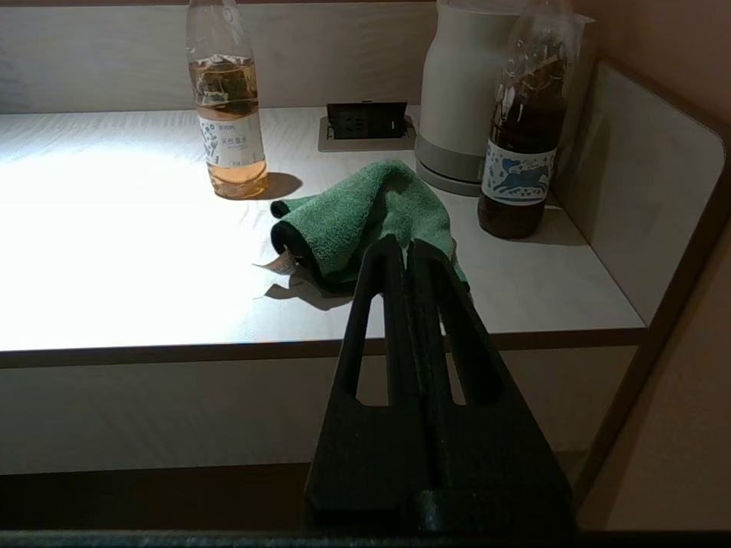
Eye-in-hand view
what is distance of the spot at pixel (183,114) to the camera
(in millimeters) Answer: 756 millimeters
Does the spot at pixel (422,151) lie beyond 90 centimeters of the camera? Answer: no
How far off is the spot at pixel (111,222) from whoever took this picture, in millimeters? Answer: 514 millimeters
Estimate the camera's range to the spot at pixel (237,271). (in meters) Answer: 0.45 meters
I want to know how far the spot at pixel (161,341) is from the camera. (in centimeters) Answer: 38 centimeters
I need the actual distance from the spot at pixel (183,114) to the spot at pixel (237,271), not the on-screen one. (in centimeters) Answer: 42 centimeters
